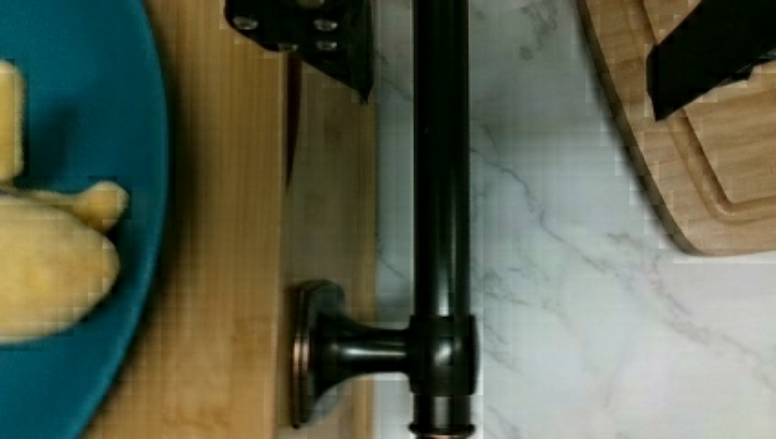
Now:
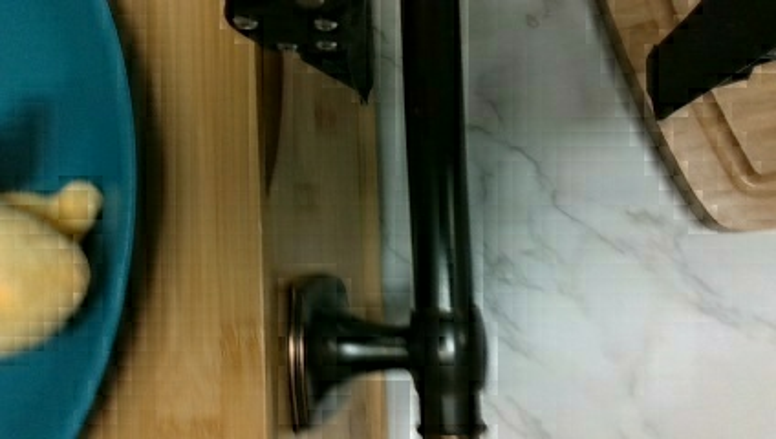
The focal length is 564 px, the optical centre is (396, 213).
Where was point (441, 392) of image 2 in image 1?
[436, 392]
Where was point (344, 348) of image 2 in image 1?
[345, 348]
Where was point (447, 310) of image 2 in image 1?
[446, 314]
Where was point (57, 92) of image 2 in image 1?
[88, 95]
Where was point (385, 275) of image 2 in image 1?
[378, 289]
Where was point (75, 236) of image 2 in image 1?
[104, 232]
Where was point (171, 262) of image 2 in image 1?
[190, 260]
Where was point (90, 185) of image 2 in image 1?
[119, 186]
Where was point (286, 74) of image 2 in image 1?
[302, 90]
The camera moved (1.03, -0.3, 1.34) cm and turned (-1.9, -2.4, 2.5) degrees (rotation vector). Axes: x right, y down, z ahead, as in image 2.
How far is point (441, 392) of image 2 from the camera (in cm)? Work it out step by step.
Same point in image 1: (436, 392)
Lens distortion: small
With the camera's turn undone = (436, 392) rotated by (1.9, 2.4, -2.5) degrees = (467, 370)
Parallax in x = 467 − 441 = 26 px
Pixels from centre = 467 − 396 = 71 px
Depth = (focal length × move right − pixels from centre × move ahead) ÷ parallax = (564 × 1.03 − 71 × 1.34) ÷ 26 = (580.92 − 95.14) ÷ 26 = 485.78 ÷ 26 = 18.7 cm
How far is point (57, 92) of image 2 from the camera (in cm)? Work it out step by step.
Same point in image 1: (88, 95)
Lens distortion: small
With the camera's turn undone = (88, 95) rotated by (1.9, 2.4, -2.5) degrees = (111, 91)
Parallax in x = 111 − 57 = 54 px
Pixels from centre = 111 − 396 = -285 px
Depth = (focal length × move right − pixels from centre × move ahead) ÷ parallax = (564 × 1.03 − (-285) × 1.34) ÷ 54 = (580.92 − (-381.9)) ÷ 54 = 962.82 ÷ 54 = 17.8 cm
